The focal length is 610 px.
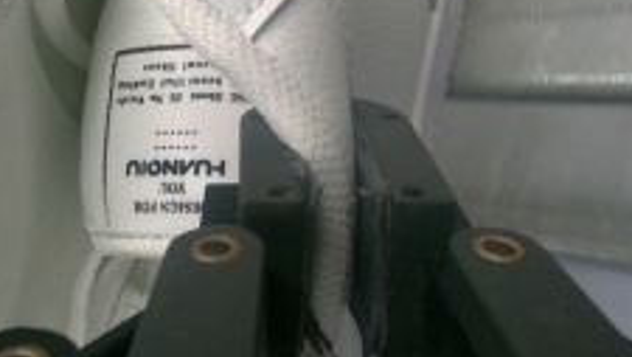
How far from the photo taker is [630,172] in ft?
1.09

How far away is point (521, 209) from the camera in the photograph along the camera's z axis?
35.8cm

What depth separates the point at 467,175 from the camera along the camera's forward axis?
0.38 m

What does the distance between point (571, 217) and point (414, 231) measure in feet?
0.95

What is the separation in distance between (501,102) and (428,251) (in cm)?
32.9

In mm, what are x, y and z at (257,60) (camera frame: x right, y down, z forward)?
(-9, -19, 95)

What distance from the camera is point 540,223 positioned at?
0.35 m

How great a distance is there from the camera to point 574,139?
13.93 inches

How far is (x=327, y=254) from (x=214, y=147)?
45mm

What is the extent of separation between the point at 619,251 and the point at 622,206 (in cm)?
2.4

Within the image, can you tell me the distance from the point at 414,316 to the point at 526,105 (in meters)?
0.32

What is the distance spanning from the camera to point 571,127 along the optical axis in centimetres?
35.6

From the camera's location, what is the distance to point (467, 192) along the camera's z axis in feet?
1.25

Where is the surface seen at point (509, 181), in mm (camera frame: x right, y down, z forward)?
(112, 1, 366)

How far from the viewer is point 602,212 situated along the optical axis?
0.33 m

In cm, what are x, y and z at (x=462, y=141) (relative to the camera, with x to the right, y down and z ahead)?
(9.1, -2.4, 39.3)

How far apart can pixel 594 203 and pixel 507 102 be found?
82 millimetres

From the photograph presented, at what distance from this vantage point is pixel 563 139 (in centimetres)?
35.7
